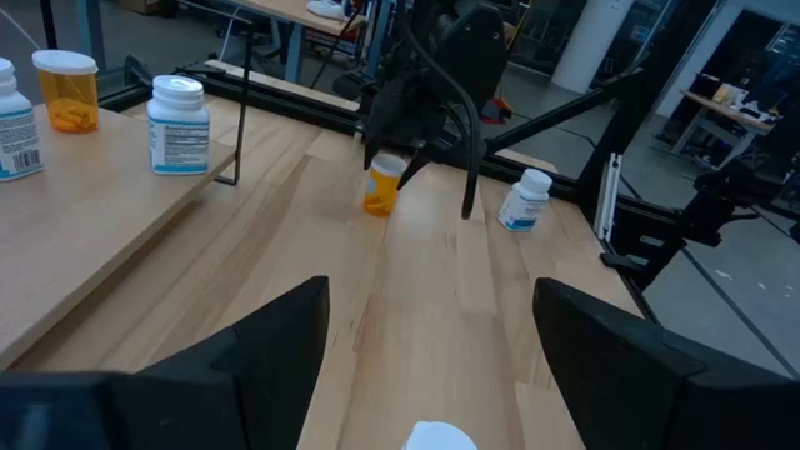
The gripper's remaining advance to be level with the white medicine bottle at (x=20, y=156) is 212 mm.
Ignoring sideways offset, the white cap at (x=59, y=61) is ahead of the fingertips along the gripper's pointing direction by 296 mm.
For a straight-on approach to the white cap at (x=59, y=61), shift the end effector 323 mm left and 74 mm up.
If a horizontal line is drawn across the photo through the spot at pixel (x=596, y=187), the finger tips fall below it.
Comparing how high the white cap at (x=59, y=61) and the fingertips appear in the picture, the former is higher.
